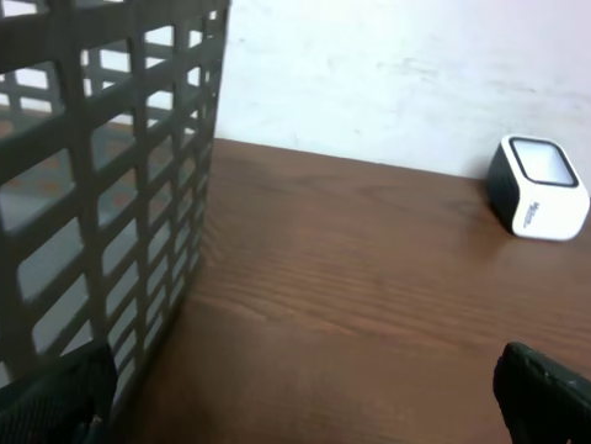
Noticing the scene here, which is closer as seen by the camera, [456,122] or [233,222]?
[233,222]

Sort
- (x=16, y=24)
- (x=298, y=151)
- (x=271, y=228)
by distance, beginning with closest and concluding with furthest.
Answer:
(x=16, y=24) < (x=271, y=228) < (x=298, y=151)

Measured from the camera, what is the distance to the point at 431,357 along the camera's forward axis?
31.1 centimetres

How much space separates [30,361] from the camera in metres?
0.117

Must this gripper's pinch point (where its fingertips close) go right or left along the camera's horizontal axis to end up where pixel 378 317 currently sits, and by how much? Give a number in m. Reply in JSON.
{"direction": "right", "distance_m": 0.070}

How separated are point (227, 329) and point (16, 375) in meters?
0.205

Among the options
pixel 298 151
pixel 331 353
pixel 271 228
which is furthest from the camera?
pixel 298 151

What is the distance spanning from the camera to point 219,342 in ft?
0.984

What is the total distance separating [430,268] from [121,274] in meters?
0.320

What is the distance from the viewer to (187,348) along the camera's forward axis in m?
0.291

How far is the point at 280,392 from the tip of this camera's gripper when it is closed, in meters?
0.194

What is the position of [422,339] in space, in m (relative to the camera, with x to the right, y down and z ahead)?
(0.105, 0.097, 0.326)

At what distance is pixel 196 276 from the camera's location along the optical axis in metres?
0.356

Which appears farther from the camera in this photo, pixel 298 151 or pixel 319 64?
pixel 298 151

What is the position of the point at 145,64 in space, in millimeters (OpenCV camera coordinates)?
(-54, -57, 145)

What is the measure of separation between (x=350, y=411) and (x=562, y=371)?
21.4 cm

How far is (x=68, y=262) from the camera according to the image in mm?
126

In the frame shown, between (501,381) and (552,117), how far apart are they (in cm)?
58.0

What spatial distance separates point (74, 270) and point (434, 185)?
51.9 centimetres

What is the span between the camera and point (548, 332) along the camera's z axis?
0.348 meters

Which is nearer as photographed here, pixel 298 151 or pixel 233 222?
pixel 233 222

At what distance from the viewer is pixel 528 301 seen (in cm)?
38.0

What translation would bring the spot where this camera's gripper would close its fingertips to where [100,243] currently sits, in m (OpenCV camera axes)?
(-0.070, -0.026, 0.048)

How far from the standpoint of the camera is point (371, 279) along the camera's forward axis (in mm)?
381

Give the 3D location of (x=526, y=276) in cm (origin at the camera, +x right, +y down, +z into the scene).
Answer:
(24.2, 5.8, 41.2)

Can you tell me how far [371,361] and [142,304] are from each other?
179 mm

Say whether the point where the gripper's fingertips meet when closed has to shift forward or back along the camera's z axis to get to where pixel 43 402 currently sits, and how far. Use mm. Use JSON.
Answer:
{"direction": "back", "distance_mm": 21}
